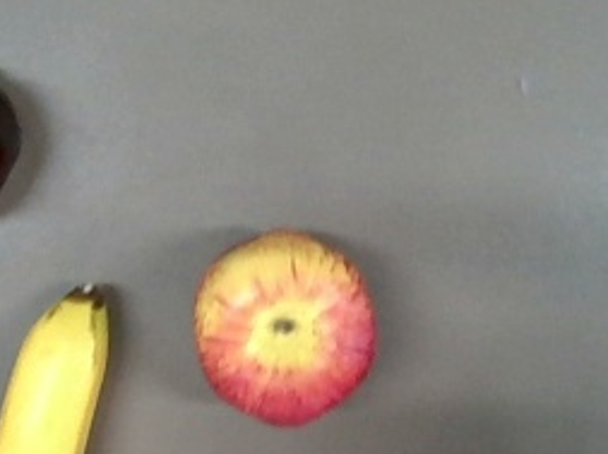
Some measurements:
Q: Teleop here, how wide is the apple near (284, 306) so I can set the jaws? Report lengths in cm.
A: 6.6 cm
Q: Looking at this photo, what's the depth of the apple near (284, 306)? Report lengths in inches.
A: 13.2 in
